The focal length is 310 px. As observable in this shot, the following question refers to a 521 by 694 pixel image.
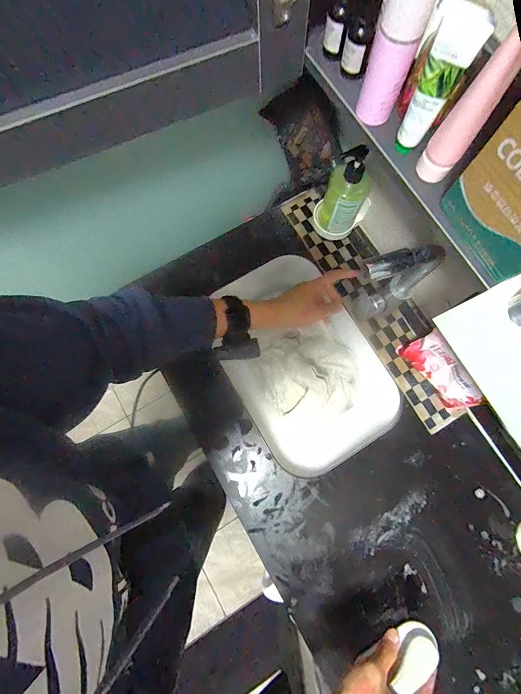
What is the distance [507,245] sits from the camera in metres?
0.259

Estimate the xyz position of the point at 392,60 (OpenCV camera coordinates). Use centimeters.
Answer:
(12.1, -26.2, 27.1)

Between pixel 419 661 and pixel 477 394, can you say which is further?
pixel 477 394

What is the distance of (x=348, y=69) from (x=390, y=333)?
1.509 feet

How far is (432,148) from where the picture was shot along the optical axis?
11.15 inches

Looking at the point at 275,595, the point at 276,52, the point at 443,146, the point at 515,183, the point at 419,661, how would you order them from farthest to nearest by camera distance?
the point at 275,595 → the point at 419,661 → the point at 276,52 → the point at 443,146 → the point at 515,183

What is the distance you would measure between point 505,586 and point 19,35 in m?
0.976

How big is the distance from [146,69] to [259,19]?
12.5cm

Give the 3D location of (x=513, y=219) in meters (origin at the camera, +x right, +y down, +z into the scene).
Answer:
(0.209, -0.105, 0.242)

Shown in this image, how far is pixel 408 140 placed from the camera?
0.307 m

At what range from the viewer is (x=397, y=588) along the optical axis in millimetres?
564

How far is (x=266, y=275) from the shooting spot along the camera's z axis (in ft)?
2.324

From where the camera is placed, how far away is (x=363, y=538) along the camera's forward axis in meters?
0.580

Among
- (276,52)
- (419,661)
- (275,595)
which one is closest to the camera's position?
(276,52)

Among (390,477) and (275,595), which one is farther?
(275,595)

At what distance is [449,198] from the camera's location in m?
0.292

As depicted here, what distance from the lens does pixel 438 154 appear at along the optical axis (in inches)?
11.15

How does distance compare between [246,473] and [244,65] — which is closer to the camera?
[244,65]

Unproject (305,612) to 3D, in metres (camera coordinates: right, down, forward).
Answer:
(0.084, 0.475, 0.569)

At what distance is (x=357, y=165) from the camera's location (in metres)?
0.482

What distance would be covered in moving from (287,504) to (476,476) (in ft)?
1.226

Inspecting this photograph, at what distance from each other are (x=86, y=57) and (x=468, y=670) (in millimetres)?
1017

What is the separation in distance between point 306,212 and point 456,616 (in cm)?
85.4
